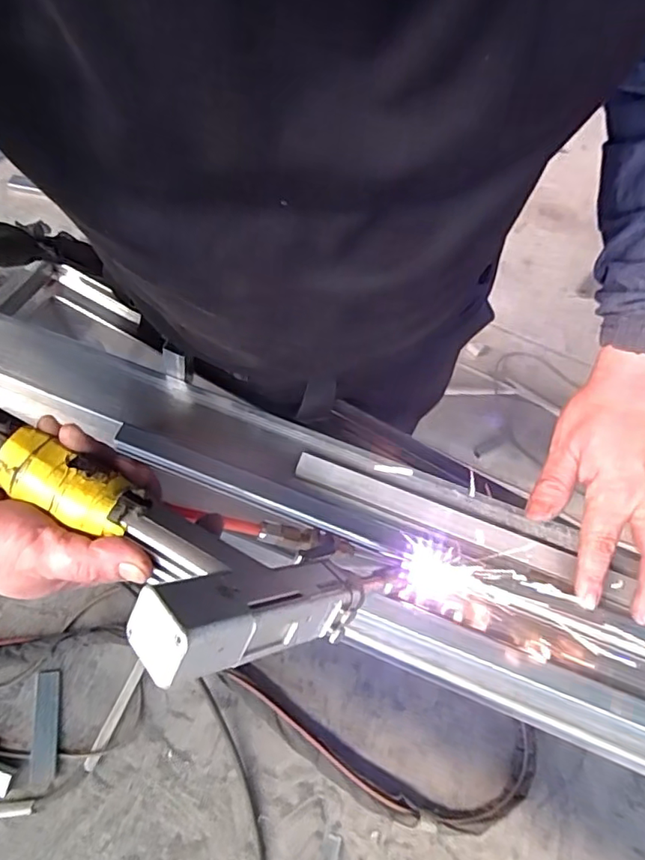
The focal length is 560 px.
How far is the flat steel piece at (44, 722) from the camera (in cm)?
115.2
